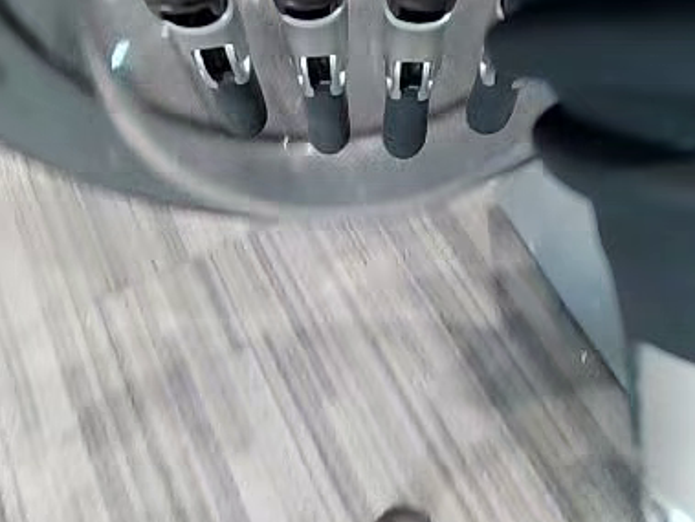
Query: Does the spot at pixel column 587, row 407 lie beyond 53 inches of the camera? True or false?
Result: false
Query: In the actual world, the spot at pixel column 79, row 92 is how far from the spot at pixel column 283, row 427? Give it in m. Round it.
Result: 0.39
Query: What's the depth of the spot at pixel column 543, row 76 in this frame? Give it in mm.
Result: 72
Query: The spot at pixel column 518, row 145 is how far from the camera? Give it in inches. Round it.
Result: 13
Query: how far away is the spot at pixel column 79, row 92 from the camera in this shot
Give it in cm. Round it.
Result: 27
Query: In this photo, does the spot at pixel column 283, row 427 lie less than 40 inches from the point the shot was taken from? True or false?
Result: true
